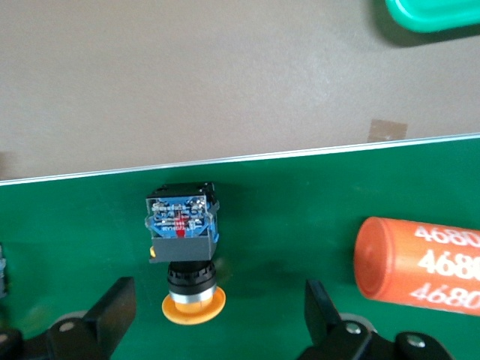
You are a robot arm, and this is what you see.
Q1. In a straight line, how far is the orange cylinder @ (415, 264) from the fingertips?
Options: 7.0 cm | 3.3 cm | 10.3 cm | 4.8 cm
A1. 10.3 cm

